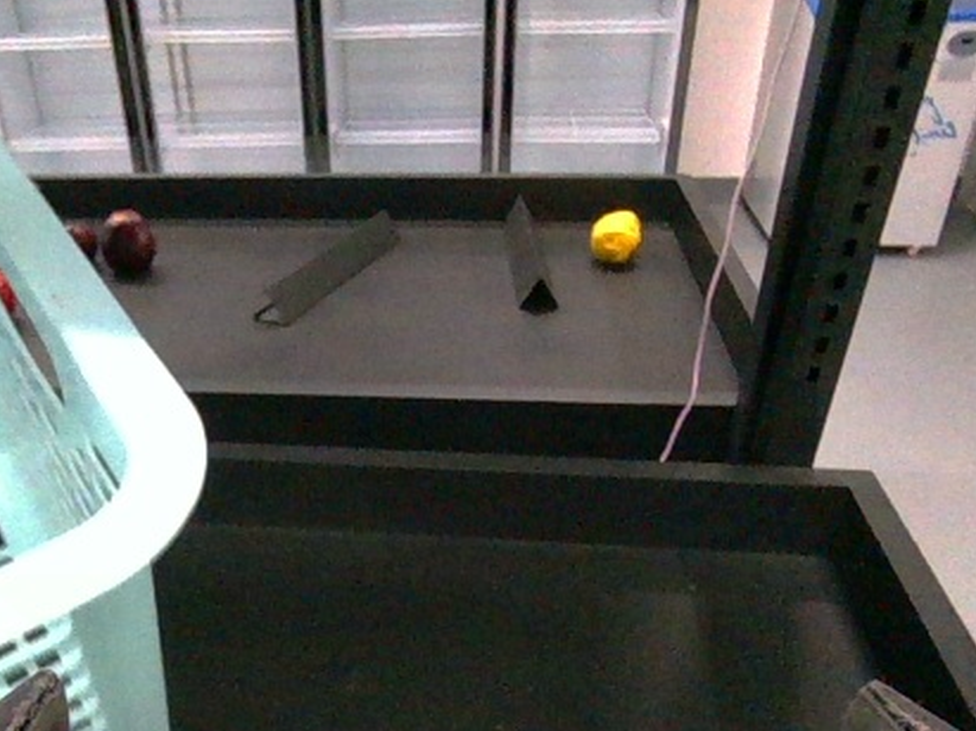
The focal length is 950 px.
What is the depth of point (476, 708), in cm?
65.3
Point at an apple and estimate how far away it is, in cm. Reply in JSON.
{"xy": [127, 233], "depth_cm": 134.9}
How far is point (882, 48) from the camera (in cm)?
60.0
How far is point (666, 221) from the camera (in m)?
1.468
